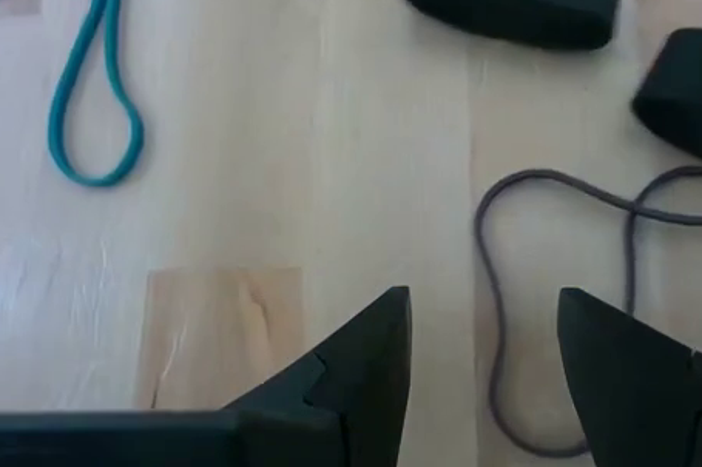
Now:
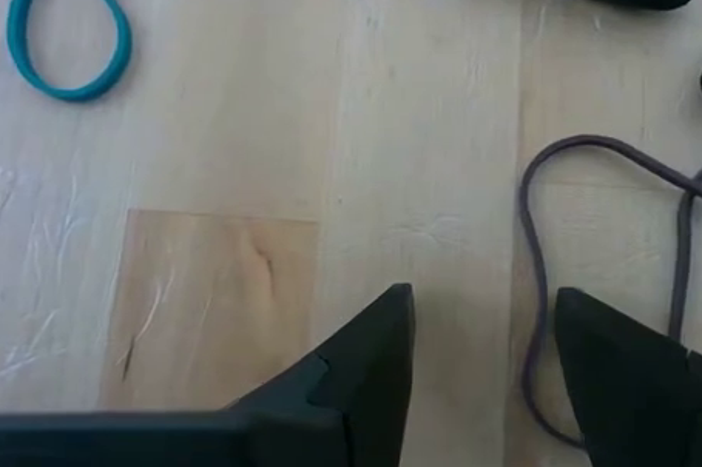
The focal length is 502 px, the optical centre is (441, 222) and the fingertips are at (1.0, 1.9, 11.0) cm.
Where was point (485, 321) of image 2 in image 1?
[451, 346]
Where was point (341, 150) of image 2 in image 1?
[318, 205]
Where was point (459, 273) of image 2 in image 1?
[426, 304]
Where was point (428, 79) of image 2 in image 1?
[388, 134]
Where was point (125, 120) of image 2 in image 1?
[143, 198]
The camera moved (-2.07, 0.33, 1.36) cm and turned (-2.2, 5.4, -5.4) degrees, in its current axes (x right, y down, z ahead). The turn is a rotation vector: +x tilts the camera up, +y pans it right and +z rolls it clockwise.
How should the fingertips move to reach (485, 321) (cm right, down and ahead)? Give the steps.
Match in image 1: (451, 346)
Lens distortion: small
Corrected for the turn = (451, 346) rotated by (2.2, -5.4, 5.4) degrees = (393, 324)
Shift in x = 393 - 485 = -92 px
Pixels from centre = 393 - 441 = -48 px
Depth = (focal length * move right - pixels from centre * move ahead) / shift = (502 * (-2.07) - (-48) * 1.36) / (-92) = (-1039.14 - (-65.28)) / (-92) = -973.86 / (-92) = 10.6 cm
Right of the camera = (x - centre x) * depth / focal length = (485 - 441) * 10.6 / 502 = 0.9 cm
Down from the camera = (y - centre y) * depth / focal length = (321 - 222) * 10.6 / 502 = 2.1 cm
From the fingertips = (right, down, depth) - fingertips = (0.9, 2.1, 10.6) - (1.0, 1.9, 11.0) = (-0.1, 0.2, -0.4) cm
Between the fingers? yes
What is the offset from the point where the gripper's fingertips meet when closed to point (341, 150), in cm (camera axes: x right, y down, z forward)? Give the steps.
Match in image 1: (318, 205)
Lens distortion: small
Corrected for the turn = (318, 205) rotated by (2.2, -5.4, 5.4) degrees = (269, 171)
Shift in x = 269 - 341 = -72 px
Pixels from centre = 269 - 441 = -172 px
Depth = (focal length * move right - pixels from centre * move ahead) / shift = (502 * (-2.07) - (-172) * 1.36) / (-72) = (-1039.14 - (-233.92)) / (-72) = -805.22 / (-72) = 11.2 cm
Right of the camera = (x - centre x) * depth / focal length = (341 - 441) * 11.2 / 502 = -2.2 cm
Down from the camera = (y - centre y) * depth / focal length = (150 - 222) * 11.2 / 502 = -1.6 cm
From the fingertips = (right, down, depth) - fingertips = (-2.2, -1.6, 11.2) - (1.0, 1.9, 11.0) = (-3.2, -3.5, 0.2) cm
Between the fingers? no
